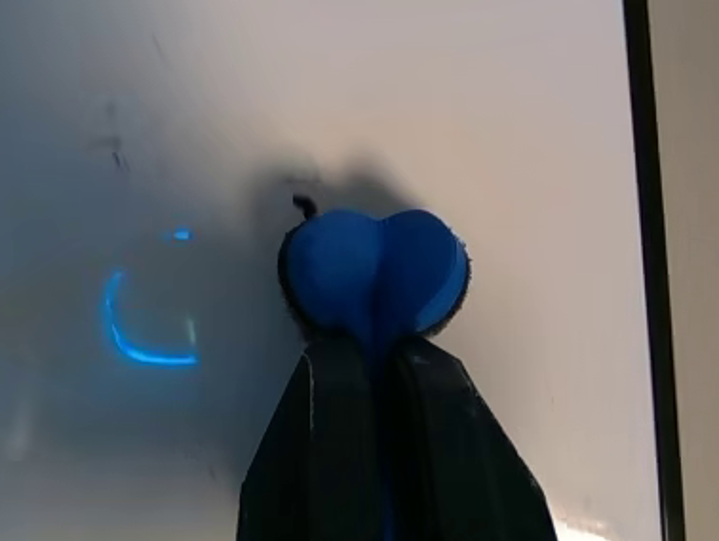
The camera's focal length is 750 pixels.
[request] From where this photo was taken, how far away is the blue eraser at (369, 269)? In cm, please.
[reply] 12.4
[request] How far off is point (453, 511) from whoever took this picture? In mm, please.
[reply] 83
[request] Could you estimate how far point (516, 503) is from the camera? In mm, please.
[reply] 86
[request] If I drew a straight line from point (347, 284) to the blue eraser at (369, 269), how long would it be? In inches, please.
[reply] 0.2
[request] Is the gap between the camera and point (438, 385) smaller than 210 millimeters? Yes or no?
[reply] yes
